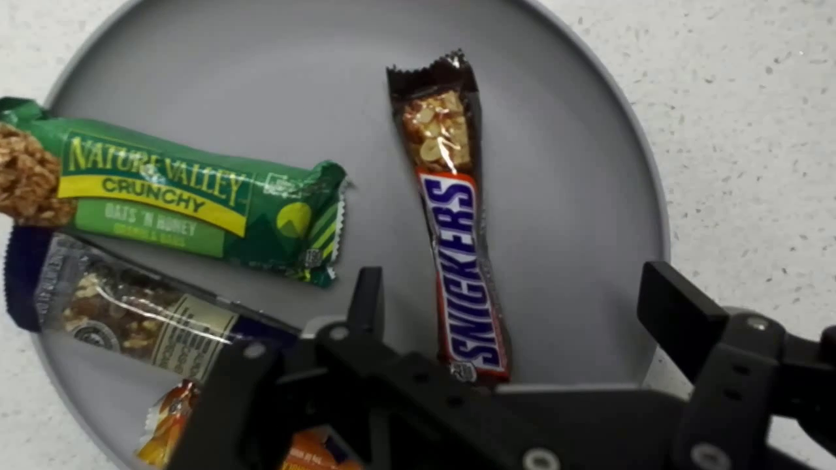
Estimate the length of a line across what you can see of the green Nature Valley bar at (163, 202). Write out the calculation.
Physical size ≈ 3.8 cm
Endpoints: (155, 243), (176, 144)
Apparent size = sqrt((176 - 155)^2 + (243 - 144)^2) = 101 px
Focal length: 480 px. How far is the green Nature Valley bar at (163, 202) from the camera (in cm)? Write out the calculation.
Distance from the camera = focal length * physical size / apparent size = 480 * 3.8 / 101 = 18.1 cm
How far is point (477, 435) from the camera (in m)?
0.074
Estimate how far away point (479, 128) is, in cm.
18.4
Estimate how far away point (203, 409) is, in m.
0.088
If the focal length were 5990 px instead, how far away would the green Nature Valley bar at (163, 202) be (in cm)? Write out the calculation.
Distance from the camera = focal length * physical size / apparent size = 5990 * 3.8 / 101 = 225.4 cm
